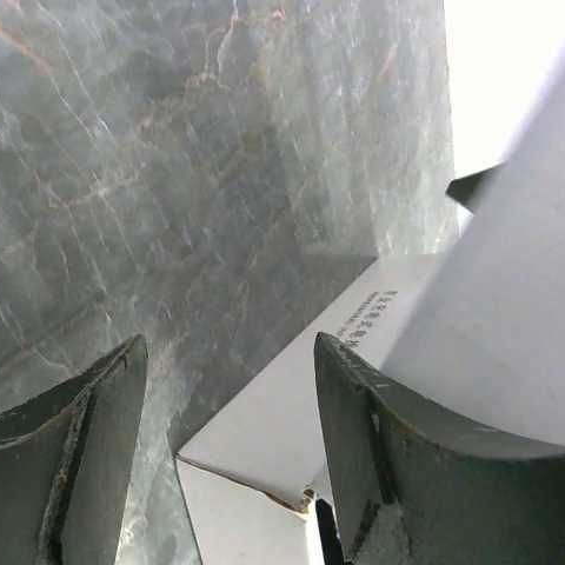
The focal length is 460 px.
Distance from the fingertips to the white box located at column 250, row 465: 58 mm.
